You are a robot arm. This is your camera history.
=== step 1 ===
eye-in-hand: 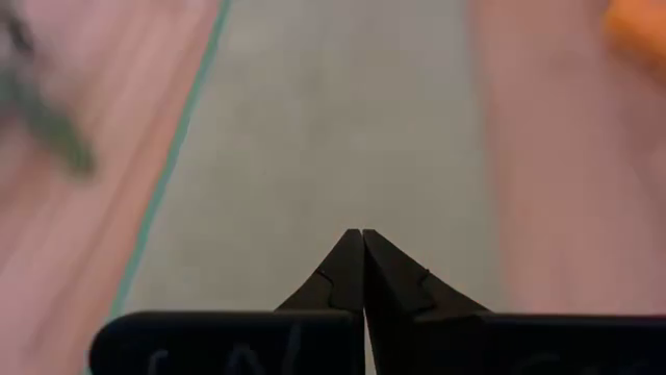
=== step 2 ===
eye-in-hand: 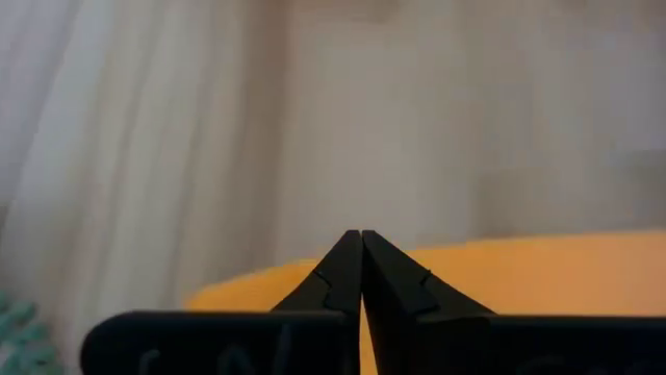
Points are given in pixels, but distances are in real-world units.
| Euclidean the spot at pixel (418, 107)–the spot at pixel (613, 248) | 0.127 metres |
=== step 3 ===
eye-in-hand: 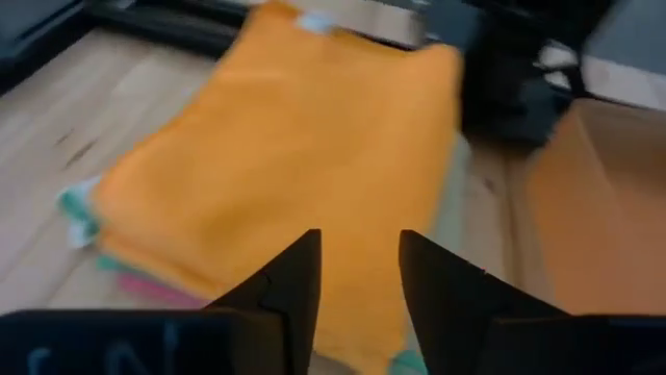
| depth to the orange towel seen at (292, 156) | 0.188 metres |
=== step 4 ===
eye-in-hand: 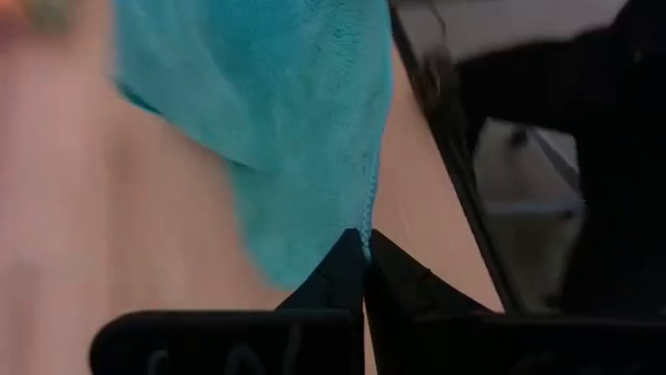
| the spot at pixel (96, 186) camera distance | 0.327 metres |
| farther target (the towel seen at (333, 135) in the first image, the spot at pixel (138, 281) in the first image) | The towel seen at (333, 135) in the first image |
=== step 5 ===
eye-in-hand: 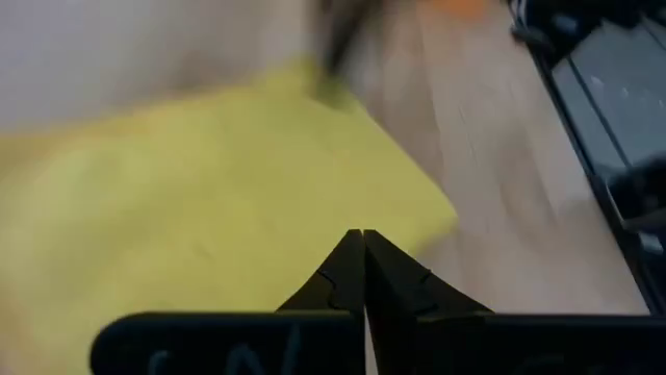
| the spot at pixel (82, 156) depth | 0.162 metres |
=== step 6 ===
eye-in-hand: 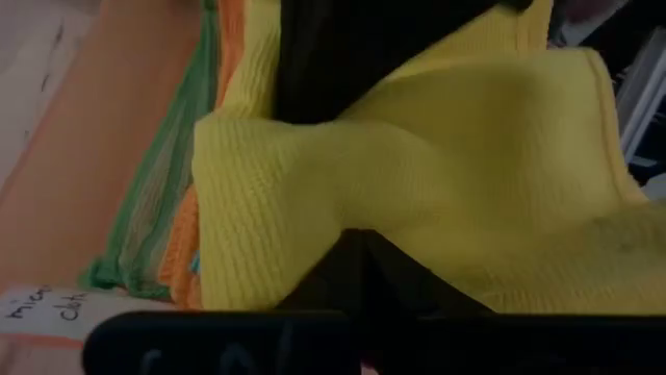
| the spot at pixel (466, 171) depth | 0.125 metres |
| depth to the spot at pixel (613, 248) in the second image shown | 0.174 metres |
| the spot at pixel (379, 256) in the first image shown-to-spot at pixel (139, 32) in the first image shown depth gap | 0.153 metres |
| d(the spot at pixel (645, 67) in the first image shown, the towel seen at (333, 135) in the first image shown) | 0.221 metres |
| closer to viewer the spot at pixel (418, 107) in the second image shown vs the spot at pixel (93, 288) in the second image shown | The spot at pixel (93, 288) in the second image shown |
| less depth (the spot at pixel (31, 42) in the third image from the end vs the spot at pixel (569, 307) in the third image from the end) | The spot at pixel (569, 307) in the third image from the end |
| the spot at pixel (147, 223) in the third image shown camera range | 0.148 metres |
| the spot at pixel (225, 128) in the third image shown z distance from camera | 0.189 metres |
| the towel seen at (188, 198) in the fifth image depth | 0.170 metres |
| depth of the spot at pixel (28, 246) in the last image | 0.131 metres |
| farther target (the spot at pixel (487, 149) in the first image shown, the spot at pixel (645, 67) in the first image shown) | The spot at pixel (645, 67) in the first image shown |
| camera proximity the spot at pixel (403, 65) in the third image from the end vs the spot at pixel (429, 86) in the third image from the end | The spot at pixel (429, 86) in the third image from the end |
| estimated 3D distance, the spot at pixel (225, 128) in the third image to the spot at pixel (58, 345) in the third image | 0.165 metres |
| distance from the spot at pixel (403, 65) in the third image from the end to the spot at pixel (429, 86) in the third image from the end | 0.070 metres |
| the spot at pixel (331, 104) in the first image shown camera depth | 0.208 metres |
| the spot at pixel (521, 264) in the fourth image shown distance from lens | 0.324 metres |
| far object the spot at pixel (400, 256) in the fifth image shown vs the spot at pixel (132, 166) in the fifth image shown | The spot at pixel (132, 166) in the fifth image shown |
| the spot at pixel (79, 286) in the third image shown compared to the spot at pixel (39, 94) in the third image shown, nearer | The spot at pixel (79, 286) in the third image shown |
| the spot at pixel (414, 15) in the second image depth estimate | 0.217 metres |
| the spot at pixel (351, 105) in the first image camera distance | 0.208 metres |
